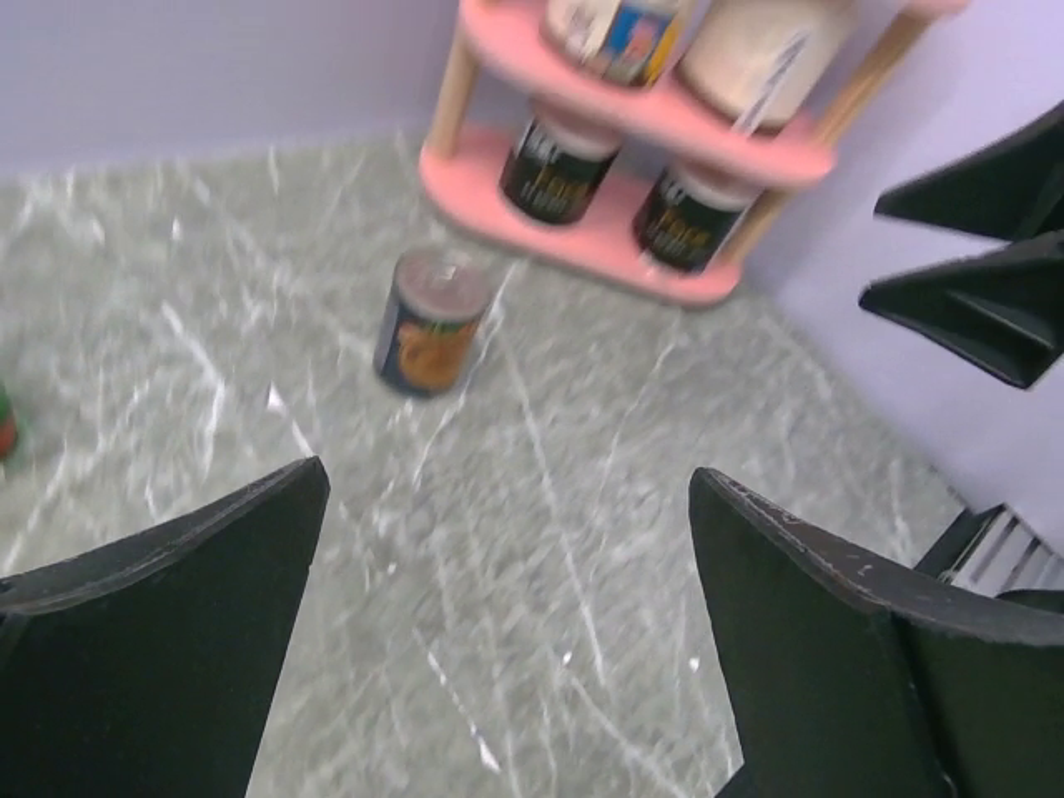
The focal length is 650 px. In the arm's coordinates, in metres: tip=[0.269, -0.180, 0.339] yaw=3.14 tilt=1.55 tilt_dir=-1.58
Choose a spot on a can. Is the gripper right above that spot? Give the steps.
Can: at (441, 295)
Going straight down, the gripper lands at: (341, 745)
Offset right in the picture ≈ 0.007 m
Offset up in the picture ≈ 0.282 m
Picture right, in the arm's axes = (cos(yaw), sin(yaw)) = (cos(3.14), sin(3.14)) = (-1.000, 0.002)
Picture up, in the arm's axes = (-sin(yaw), cos(yaw)) = (-0.002, -1.000)
Move = offset right * picture right + offset up * picture up = 0.007 * (-1.000, 0.002) + 0.282 * (-0.002, -1.000) = (-0.008, -0.282) m
Goal = tip + move = (0.269, -0.180) + (-0.008, -0.282) = (0.261, -0.462) m
Length of the move = sqrt((-0.008)^2 + (-0.282)^2) = 0.282 m
Lined up (within 0.02 m)? 0.282 >= 0.02, so no
